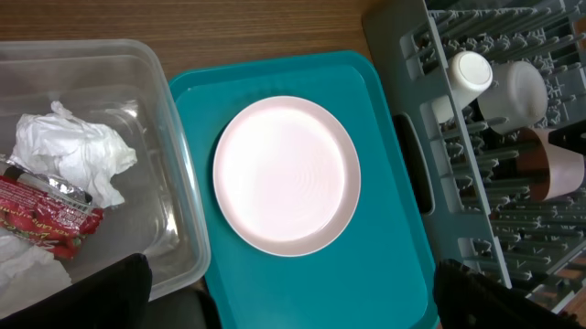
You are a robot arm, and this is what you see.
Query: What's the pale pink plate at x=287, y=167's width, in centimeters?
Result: 18.5 centimeters
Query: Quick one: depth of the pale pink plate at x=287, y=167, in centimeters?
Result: 36.2 centimeters
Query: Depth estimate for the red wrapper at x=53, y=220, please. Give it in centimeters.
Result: 23.1 centimeters
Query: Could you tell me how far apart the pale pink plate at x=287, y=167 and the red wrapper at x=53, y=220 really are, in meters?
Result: 0.228 meters
